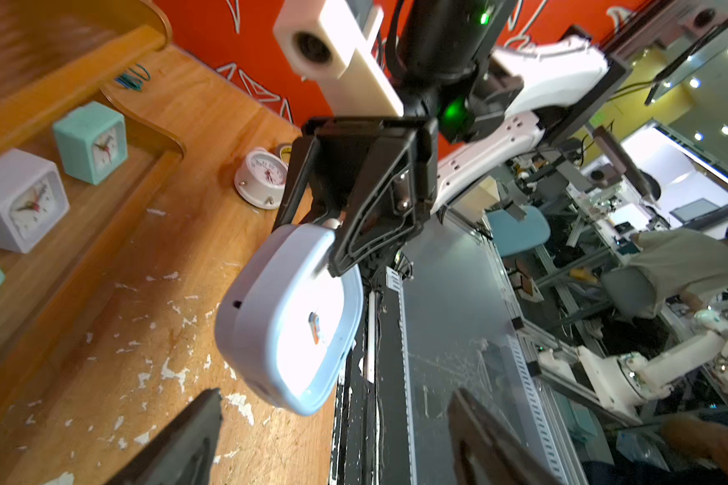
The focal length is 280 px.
Question: If a grayscale depth render shows close things white and distant things black, which would be blacker, the white round clock at pixel (261,174) or the blue clock at pixel (91,131)?
A. the blue clock B. the white round clock
Answer: B

Question: Suppose a hand passes sideways just in front of the lens, blocking the white round clock at pixel (261,174) earlier than the blue clock at pixel (91,131). From which side, right or left, did it enter?
A. right B. left
Answer: A

Question: If the camera faces along -z, as in OpenGL, which would have the larger z coordinate, the white round clock at pixel (261,174) or the blue clock at pixel (91,131)?
A. the white round clock B. the blue clock
Answer: B

Question: If image x increased to the left instead, would the x of the white round clock at pixel (261,174) minus the x of the blue clock at pixel (91,131) be negative or positive?
A. positive B. negative
Answer: B

